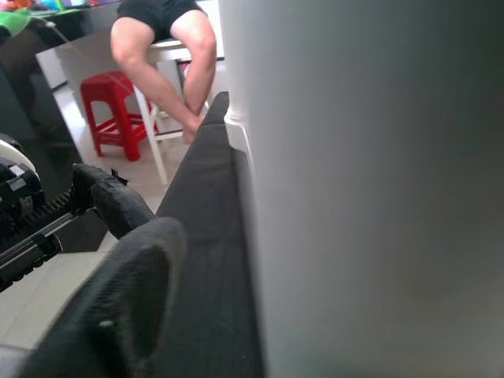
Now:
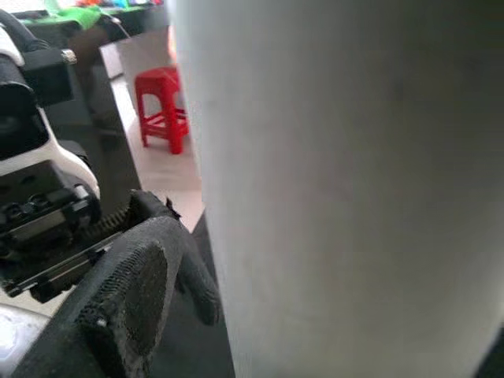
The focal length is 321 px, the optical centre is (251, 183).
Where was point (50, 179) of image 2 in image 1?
out of view
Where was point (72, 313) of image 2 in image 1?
on the gripper
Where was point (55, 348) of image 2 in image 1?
on the gripper
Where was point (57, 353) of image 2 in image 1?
on the gripper
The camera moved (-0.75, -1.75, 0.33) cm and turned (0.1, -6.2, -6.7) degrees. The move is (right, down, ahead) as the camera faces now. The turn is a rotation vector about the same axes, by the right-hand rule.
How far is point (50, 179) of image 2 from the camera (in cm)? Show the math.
Match in image 1: out of view, so can't triangulate
Depth by eye ≈ 15.9 cm
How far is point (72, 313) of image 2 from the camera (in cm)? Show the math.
Match in image 1: it moves with the camera, so can't triangulate
Depth by eye ≈ 6.0 cm
